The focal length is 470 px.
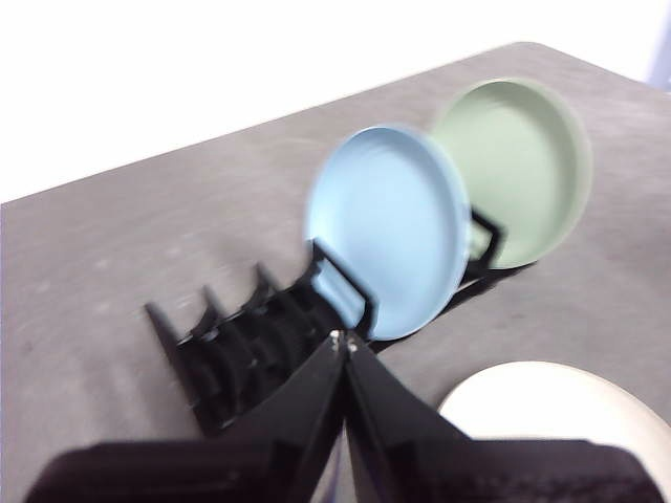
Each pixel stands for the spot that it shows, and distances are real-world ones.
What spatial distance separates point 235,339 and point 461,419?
0.224 metres

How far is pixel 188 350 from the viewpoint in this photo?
44.7 cm

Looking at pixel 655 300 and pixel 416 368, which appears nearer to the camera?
pixel 416 368

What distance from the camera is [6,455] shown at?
0.402 metres

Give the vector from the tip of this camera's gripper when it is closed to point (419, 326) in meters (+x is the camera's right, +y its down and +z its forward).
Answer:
(0.066, 0.038, 0.281)

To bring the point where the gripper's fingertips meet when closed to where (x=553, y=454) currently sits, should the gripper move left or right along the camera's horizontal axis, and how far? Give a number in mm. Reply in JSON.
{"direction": "right", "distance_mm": 24}

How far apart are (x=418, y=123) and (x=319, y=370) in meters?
0.763

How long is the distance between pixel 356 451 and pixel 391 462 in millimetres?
35

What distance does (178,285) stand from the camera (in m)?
0.547

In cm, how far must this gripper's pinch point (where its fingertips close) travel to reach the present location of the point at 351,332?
33.0

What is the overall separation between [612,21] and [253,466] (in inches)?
55.90

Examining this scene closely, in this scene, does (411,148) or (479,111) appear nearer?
(411,148)

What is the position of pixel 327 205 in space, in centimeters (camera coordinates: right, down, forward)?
(-1.7, -5.0, 51.3)

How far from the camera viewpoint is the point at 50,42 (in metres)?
0.592

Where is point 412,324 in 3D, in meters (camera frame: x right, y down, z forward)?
(0.062, 0.065, 0.426)

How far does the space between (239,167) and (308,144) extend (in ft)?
0.398

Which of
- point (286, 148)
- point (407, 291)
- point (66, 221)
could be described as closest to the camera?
point (407, 291)

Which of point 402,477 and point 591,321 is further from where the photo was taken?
point 591,321

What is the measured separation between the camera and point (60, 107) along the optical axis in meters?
0.641

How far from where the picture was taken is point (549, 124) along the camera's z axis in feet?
1.554

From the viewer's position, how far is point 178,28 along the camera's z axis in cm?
66.9

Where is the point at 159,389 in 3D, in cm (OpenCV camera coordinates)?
(-17.3, 12.9, 44.9)

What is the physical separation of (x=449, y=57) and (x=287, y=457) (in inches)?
41.73

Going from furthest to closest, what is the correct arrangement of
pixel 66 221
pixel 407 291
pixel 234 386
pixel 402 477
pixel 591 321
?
pixel 66 221
pixel 591 321
pixel 407 291
pixel 234 386
pixel 402 477

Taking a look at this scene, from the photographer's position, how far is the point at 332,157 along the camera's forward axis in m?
0.491

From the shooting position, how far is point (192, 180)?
703mm

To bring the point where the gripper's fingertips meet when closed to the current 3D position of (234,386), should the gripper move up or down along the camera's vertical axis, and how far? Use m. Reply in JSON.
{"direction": "down", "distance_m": 0.091}
